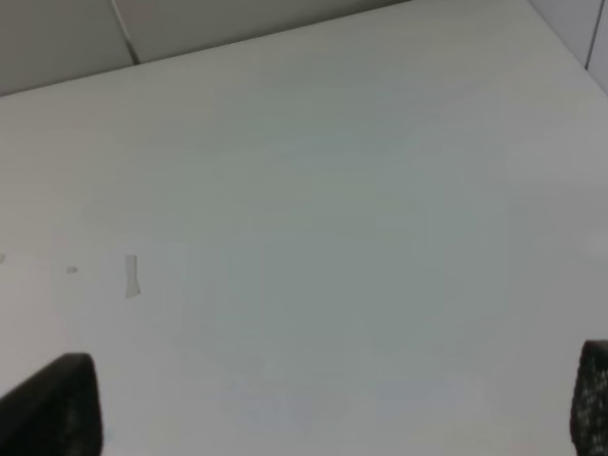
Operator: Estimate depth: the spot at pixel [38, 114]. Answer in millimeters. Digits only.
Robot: 628
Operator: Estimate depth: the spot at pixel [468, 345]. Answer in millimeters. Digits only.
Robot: 408
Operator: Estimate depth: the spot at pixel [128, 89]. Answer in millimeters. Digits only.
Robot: 637
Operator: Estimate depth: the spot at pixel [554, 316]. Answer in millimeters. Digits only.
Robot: 413
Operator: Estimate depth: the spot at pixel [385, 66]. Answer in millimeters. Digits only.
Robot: 610
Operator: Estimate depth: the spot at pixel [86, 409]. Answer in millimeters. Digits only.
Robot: 104
